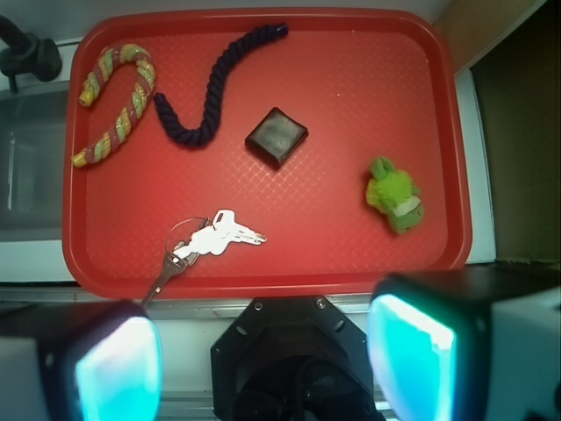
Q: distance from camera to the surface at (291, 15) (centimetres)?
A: 30.1 cm
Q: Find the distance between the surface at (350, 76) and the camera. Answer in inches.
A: 12.1 in
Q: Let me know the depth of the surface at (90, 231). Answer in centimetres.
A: 28.5 cm
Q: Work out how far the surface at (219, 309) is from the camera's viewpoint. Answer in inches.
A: 11.2 in
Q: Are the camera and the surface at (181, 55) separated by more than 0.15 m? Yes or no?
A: yes
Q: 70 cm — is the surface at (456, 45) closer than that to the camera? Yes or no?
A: yes
